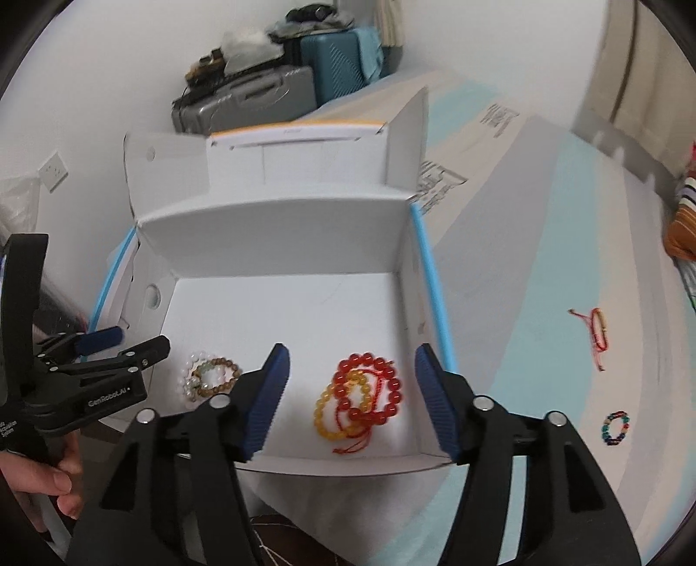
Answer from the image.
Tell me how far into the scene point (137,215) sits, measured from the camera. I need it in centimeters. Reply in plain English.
From the lens, point (137,215) is about 24.6 cm away.
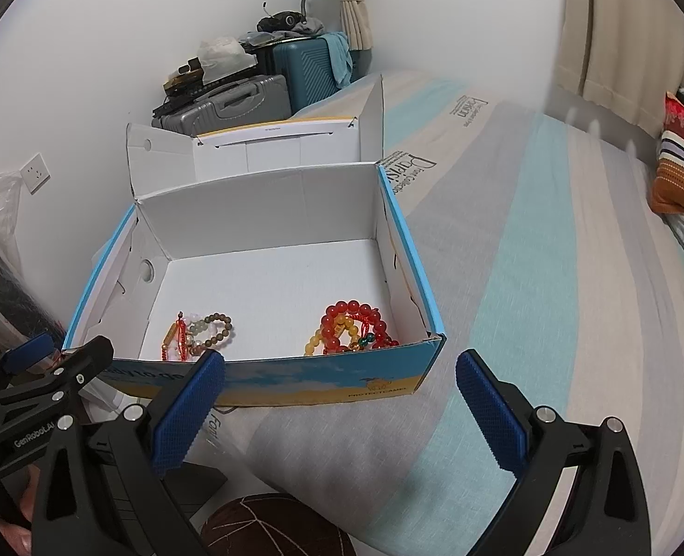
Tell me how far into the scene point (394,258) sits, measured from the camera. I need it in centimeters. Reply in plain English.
From the lens, point (394,258) is about 28.1 cm away.
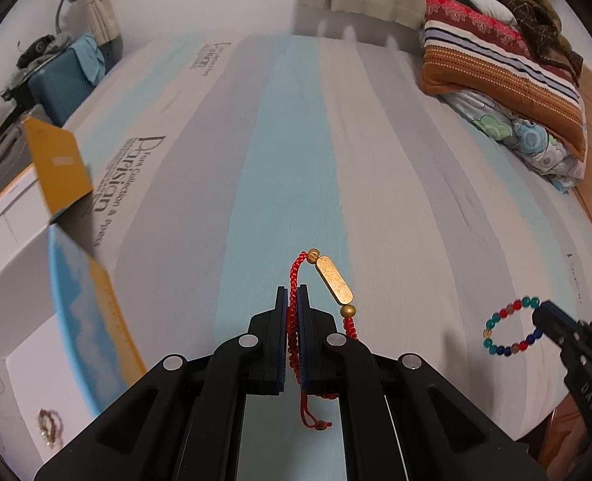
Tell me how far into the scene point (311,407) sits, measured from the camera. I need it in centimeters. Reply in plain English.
From the lens, point (311,407) is about 19.6 cm away.
